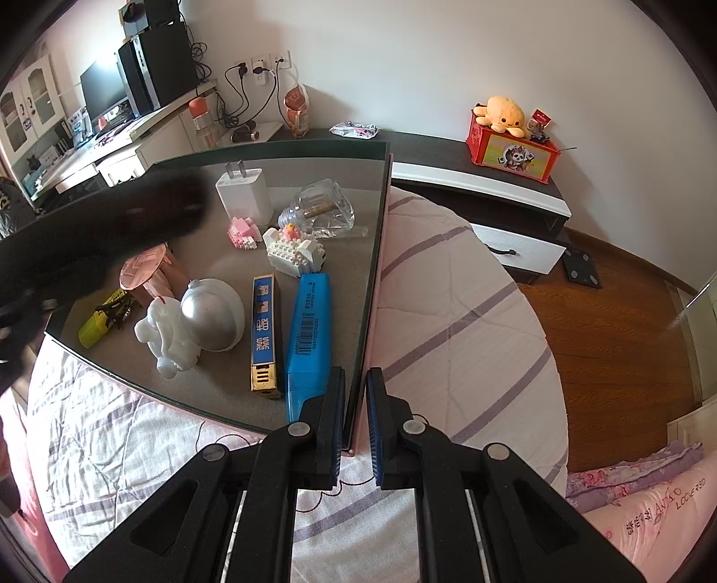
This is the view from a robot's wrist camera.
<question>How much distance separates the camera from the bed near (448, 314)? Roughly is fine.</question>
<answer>18 centimetres</answer>
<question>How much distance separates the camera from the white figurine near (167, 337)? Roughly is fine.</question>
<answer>13 centimetres</answer>
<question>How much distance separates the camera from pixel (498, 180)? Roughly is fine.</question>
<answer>80 centimetres</answer>
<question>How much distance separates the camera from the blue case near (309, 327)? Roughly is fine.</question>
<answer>17 centimetres</answer>
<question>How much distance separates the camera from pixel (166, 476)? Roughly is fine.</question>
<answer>13 centimetres</answer>
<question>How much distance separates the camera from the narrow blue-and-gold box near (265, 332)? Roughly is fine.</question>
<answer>16 centimetres</answer>
